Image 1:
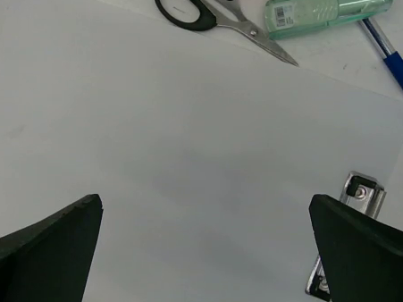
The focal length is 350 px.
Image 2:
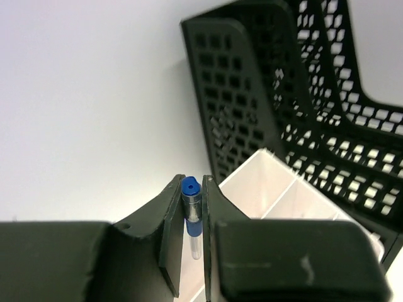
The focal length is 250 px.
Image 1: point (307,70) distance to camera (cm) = 25.4
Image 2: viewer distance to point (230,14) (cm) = 30.6
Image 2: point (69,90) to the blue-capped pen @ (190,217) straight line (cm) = 18.3
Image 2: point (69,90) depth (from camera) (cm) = 23.3
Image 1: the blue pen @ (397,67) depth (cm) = 24.5
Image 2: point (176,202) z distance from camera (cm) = 10.2
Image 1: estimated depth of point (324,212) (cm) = 13.2
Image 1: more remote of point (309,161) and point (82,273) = point (309,161)
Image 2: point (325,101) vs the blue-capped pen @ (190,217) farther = point (325,101)
